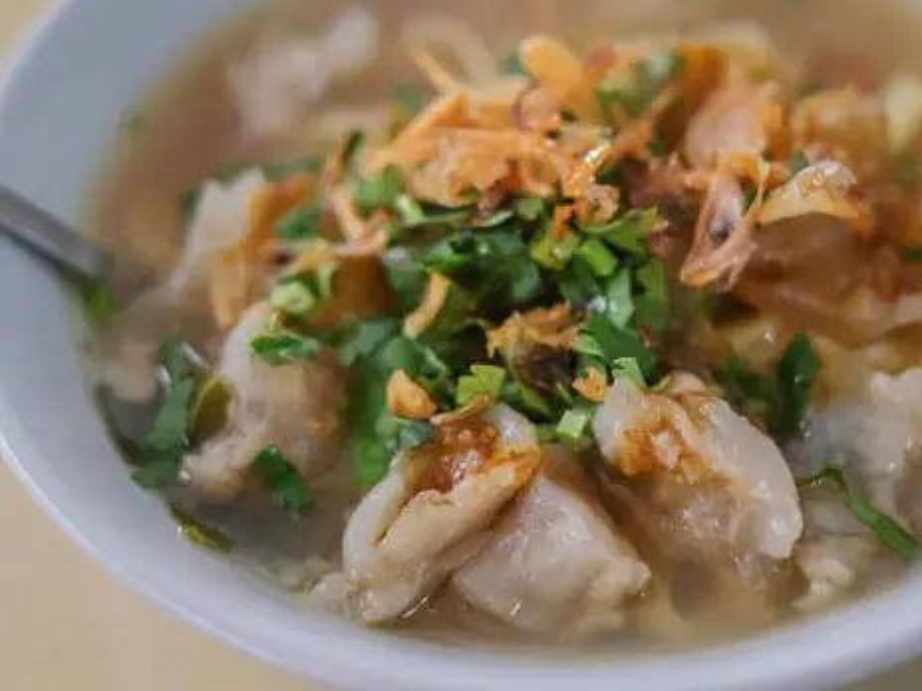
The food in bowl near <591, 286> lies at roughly 28 cm from the camera.
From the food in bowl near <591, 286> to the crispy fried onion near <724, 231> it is 2 cm.
